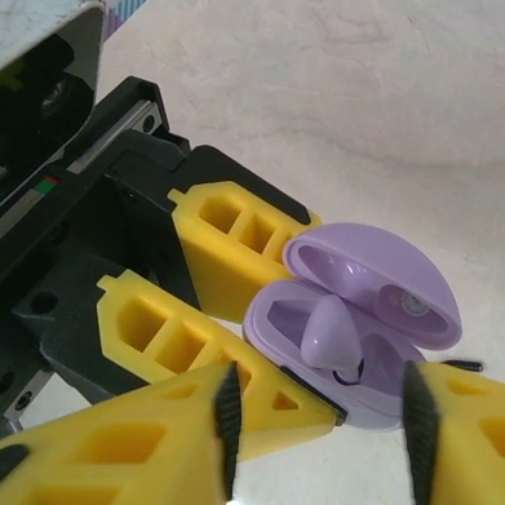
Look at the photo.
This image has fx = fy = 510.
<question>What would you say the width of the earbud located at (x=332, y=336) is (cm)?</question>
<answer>1.4 cm</answer>
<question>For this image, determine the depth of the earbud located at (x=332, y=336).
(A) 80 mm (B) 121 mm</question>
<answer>B</answer>
